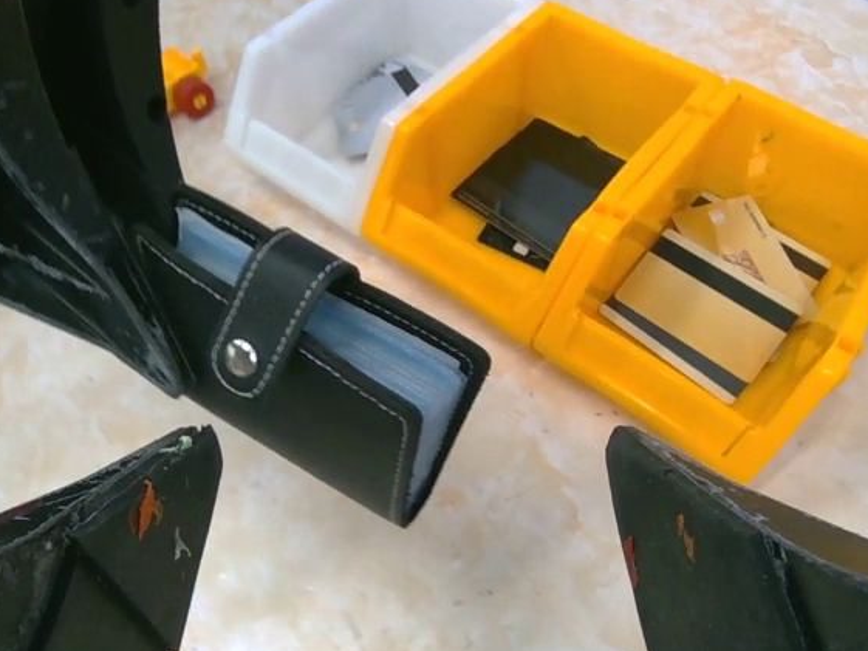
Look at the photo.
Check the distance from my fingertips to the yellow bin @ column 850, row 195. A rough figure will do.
32 cm
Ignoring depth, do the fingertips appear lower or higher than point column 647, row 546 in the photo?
higher
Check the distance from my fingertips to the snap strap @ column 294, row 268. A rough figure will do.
5 cm
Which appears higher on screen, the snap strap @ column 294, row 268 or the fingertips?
the snap strap @ column 294, row 268
